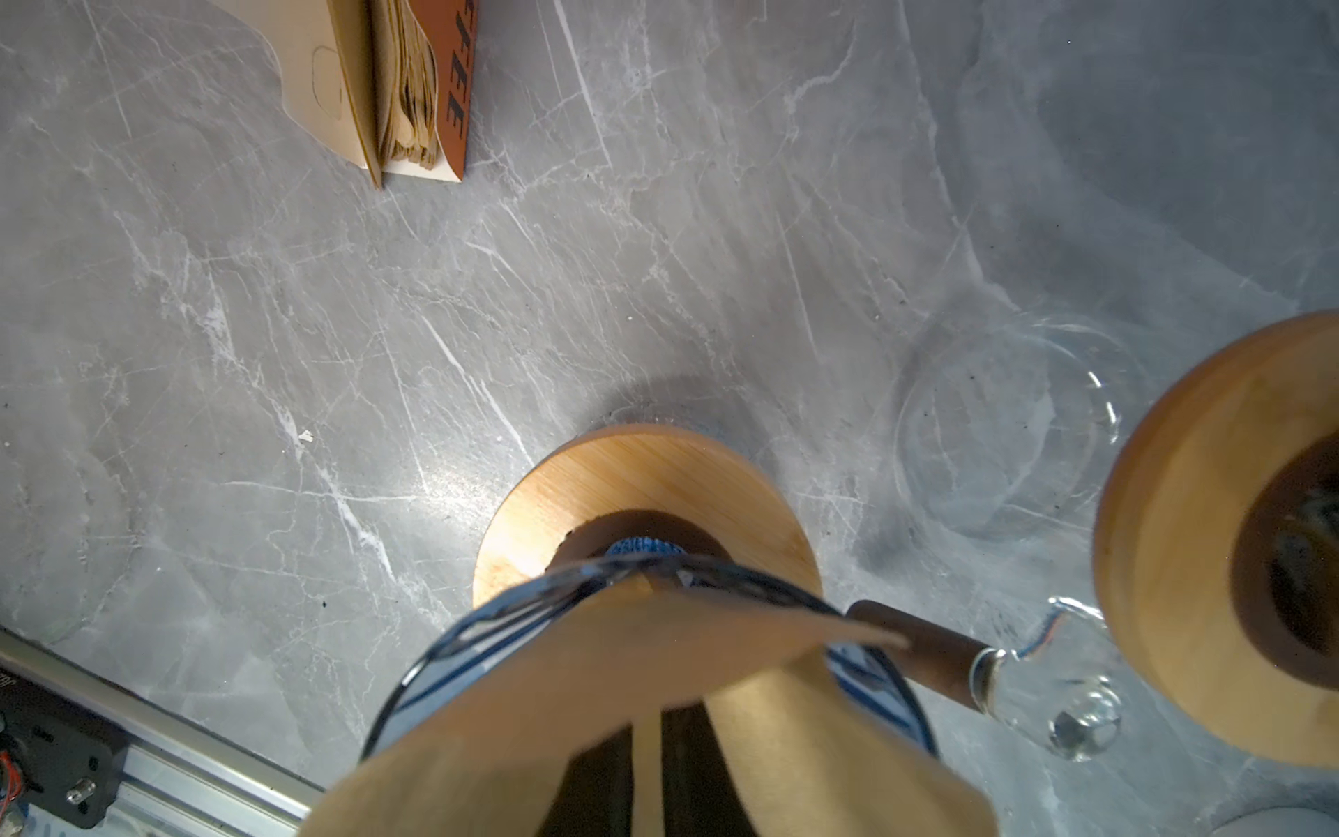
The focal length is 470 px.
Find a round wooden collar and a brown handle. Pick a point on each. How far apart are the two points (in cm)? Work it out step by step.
Round wooden collar: pixel (653, 480), depth ≈ 13.7 cm
Brown handle: pixel (936, 660), depth ≈ 16.4 cm
Offset in the image plane ≈ 11.7 cm
Depth offset = 16.4 - 13.7 = 2.7 cm
Straight-line distance = √(offset in the image plane² + depth offset²) = √(11.7² + 2.7²) = 12.0 cm
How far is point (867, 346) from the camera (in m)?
0.220
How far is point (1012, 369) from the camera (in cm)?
21.7
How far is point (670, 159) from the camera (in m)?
0.213
